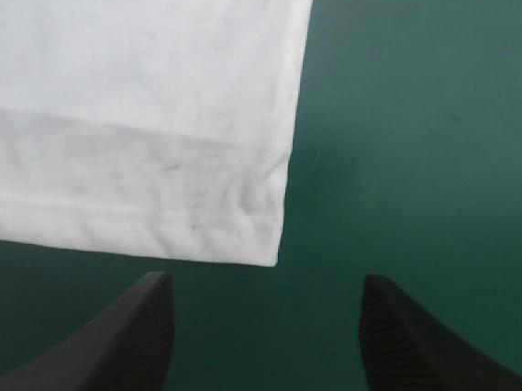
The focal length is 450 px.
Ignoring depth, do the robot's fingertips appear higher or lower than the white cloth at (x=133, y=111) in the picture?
lower
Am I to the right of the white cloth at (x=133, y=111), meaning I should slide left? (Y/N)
Y
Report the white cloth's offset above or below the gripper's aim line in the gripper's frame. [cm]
3.8 up
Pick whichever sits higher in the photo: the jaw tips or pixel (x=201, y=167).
pixel (x=201, y=167)
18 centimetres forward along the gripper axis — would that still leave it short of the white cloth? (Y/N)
N
